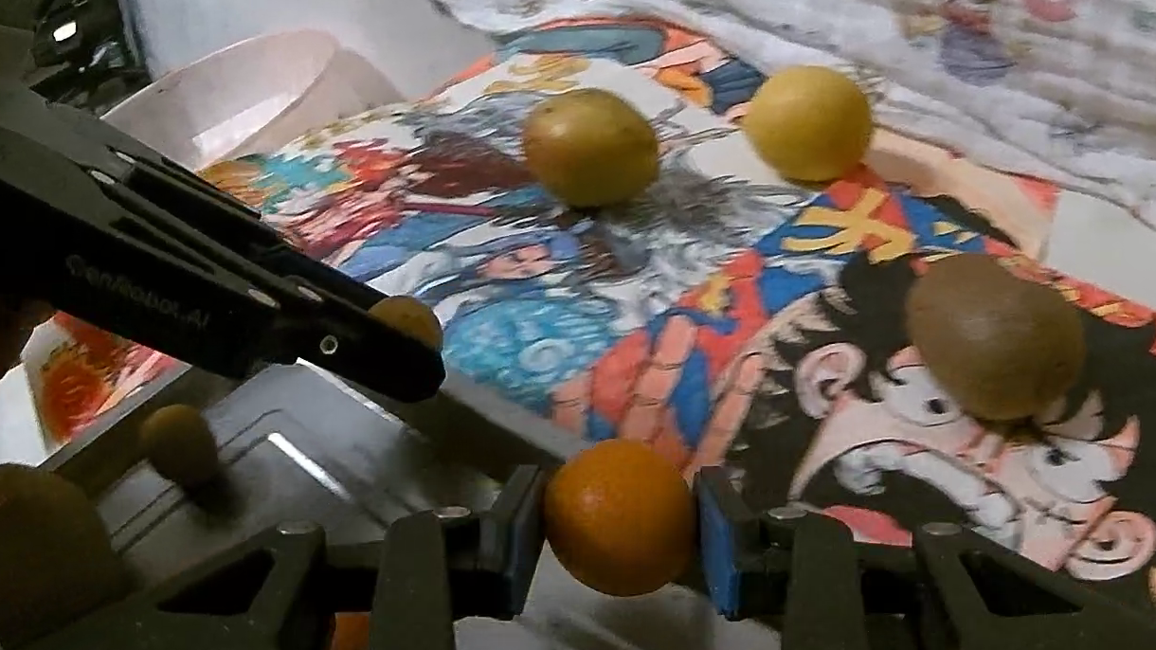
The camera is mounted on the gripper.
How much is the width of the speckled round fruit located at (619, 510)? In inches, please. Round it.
1

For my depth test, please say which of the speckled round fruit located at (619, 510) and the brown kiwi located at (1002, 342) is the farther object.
brown kiwi

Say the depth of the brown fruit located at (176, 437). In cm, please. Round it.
20

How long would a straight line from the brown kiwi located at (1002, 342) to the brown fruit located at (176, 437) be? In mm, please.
265

